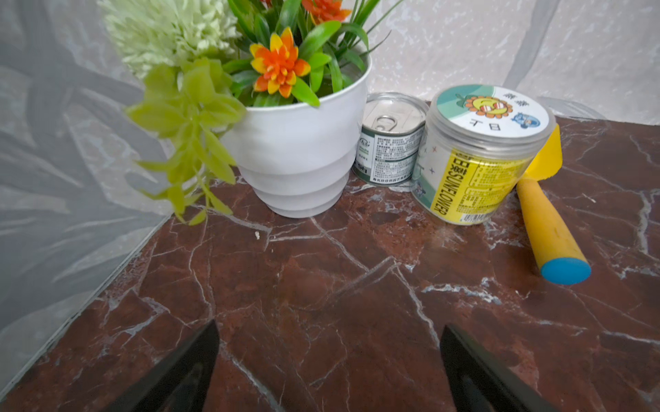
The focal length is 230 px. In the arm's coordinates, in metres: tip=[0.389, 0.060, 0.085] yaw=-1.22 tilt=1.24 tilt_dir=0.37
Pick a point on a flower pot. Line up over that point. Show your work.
Flower pot: pixel (292, 145)
Spot straight below the gripper: (334, 373)
Error right in the image ≈ -0.022 m
Error up in the image ≈ 0.097 m
Image right, in the arm's axes = (cos(yaw), sin(yaw)) = (cos(-1.22), sin(-1.22)) = (0.344, -0.939)
Image up, in the arm's axes = (-sin(yaw), cos(yaw)) = (0.939, 0.344)
Move = error right × image right + error up × image up = -0.022 × (0.344, -0.939) + 0.097 × (0.939, 0.344) = (0.084, 0.054) m
New position = tip + move = (0.389, 0.060) + (0.084, 0.054) = (0.473, 0.114) m
Length of the move = √(0.084² + 0.054²) = 0.100 m
Lined up before moving (within 0.02 m)? 0.100 ≥ 0.02, so no
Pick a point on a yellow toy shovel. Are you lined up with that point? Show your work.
Yellow toy shovel: pixel (562, 263)
Spot straight below the gripper: (334, 373)
Error right in the image ≈ 0.155 m
Error up in the image ≈ 0.050 m
Image right, in the arm's axes = (cos(yaw), sin(yaw)) = (cos(-1.22), sin(-1.22)) = (0.344, -0.939)
Image up, in the arm's axes = (-sin(yaw), cos(yaw)) = (0.939, 0.344)
Move = error right × image right + error up × image up = 0.155 × (0.344, -0.939) + 0.050 × (0.939, 0.344) = (0.100, -0.128) m
New position = tip + move = (0.389, 0.060) + (0.100, -0.128) = (0.489, -0.068) m
Length of the move = √(0.100² + (-0.128)²) = 0.162 m
Lined up (within 0.02 m)? 0.162 ≥ 0.02, so no
